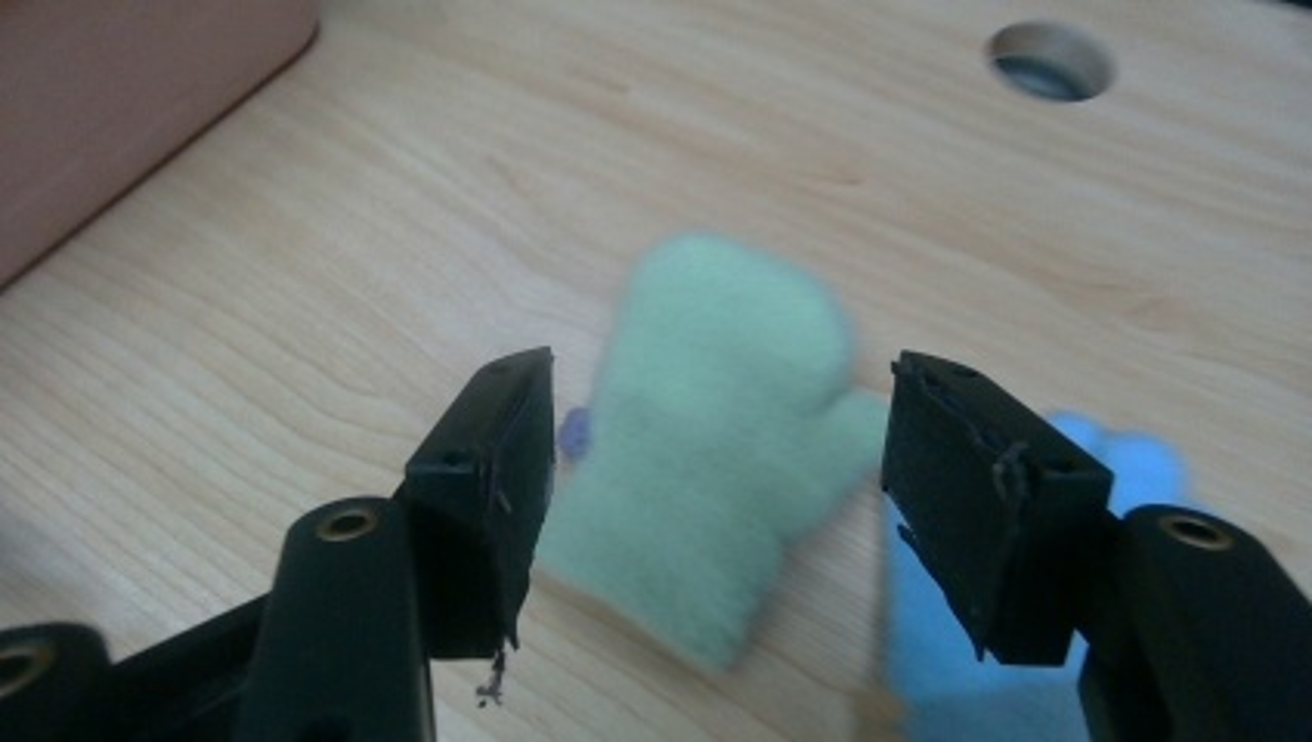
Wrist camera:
Input: how long the green mitten is?
[a] 2.5 centimeters
[b] 10.3 centimeters
[c] 4.0 centimeters
[d] 6.4 centimeters
Output: [b]
Input: Give the depth of the blue glove relative to the camera.
[a] 155.2 centimeters
[b] 33.8 centimeters
[c] 15.8 centimeters
[d] 72.4 centimeters
Output: [c]
Input: What's the camera's distance to the green mitten?
[a] 27.9 centimeters
[b] 44.4 centimeters
[c] 17.5 centimeters
Output: [c]
Input: Does the green mitten fit in 10 centimeters of space side to side?
[a] No
[b] Yes
Output: [b]
